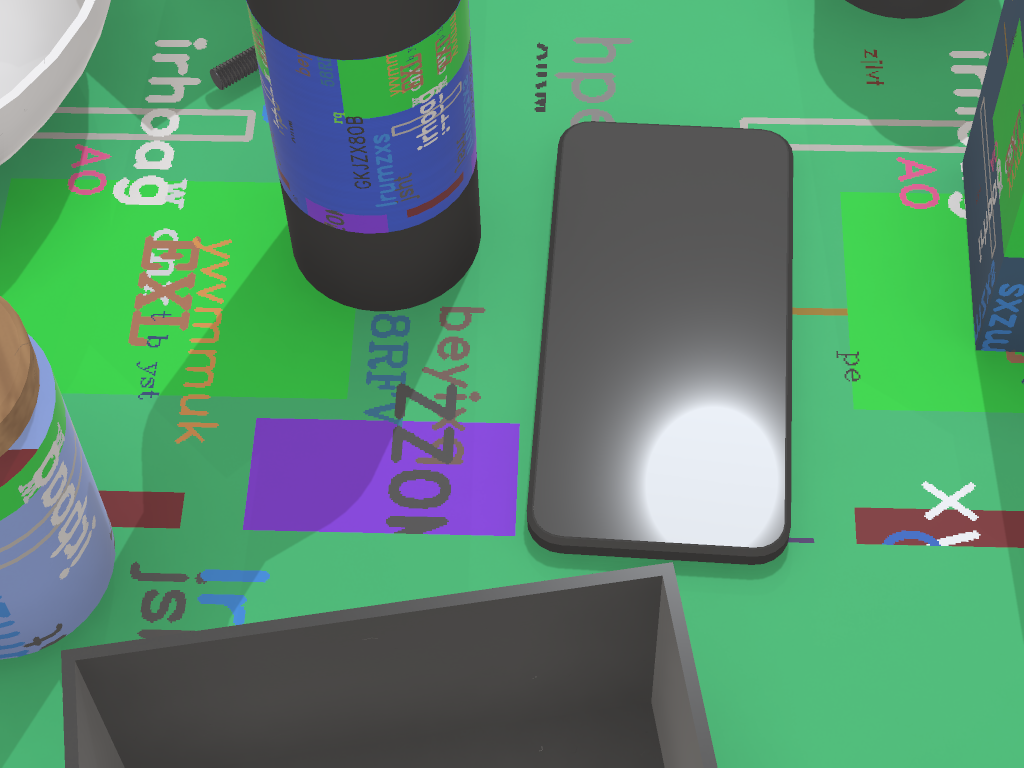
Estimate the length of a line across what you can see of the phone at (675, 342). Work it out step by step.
Real size ≈ 7.4 cm
Edge pixels: (542, 336), (791, 348)
Size in the image = √((791 - 542)² + (348 - 336)²) = 249 px
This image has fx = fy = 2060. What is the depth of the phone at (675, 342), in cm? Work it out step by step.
Distance = focal length × real size / size in the image = 2060 × 7.4 / 249 = 61.2 cm
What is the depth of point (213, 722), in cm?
52.7
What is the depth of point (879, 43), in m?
0.688
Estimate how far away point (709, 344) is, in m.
0.614
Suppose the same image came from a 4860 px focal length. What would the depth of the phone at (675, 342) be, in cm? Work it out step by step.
Distance = focal length × real size / size in the image = 4860 × 7.4 / 249 = 144.4 cm
